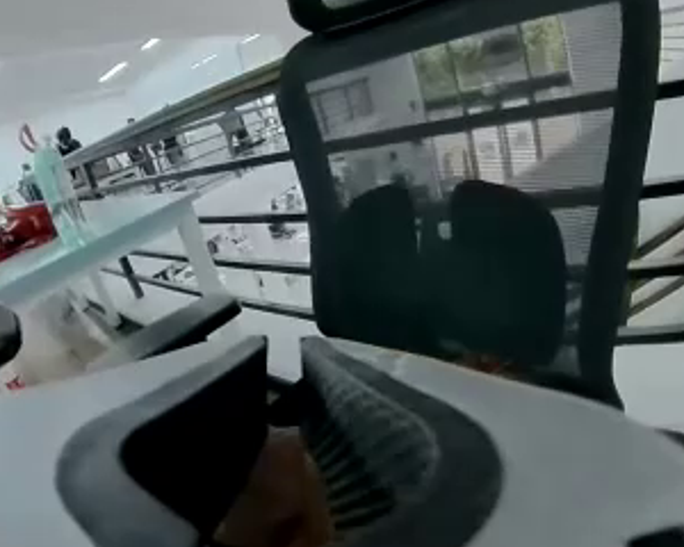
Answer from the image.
Prompt: Now find how far the point at (69, 311) is from the chair at pixel (463, 124).
Response: ~267.6 cm.

Prompt: Is the camera more than 19 cm away from the chair at pixel (463, 124)?
Response: Yes.

Prompt: By what amount is the point at (103, 17) deeper than the point at (468, 329)?
Response: ~187.6 cm.

Prompt: What's the camera's distance to the point at (541, 322)?
Response: ~39.1 cm.

Prompt: Estimate the distance from the camera to the point at (457, 254).
Response: ~42.8 cm.

Prompt: I need to know which of the point at (69, 311) and the point at (530, 87) is farther from the camera.
Response: The point at (69, 311).

